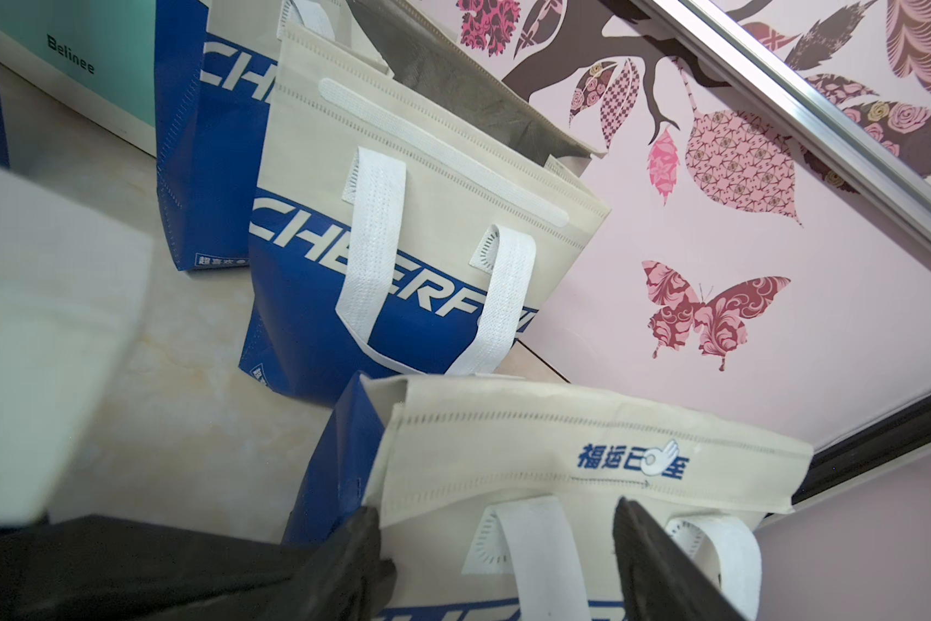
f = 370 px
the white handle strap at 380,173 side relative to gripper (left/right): Left
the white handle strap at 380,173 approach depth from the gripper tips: 14.9 cm
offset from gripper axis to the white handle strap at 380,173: Left by 6.5 cm / up by 6.2 cm
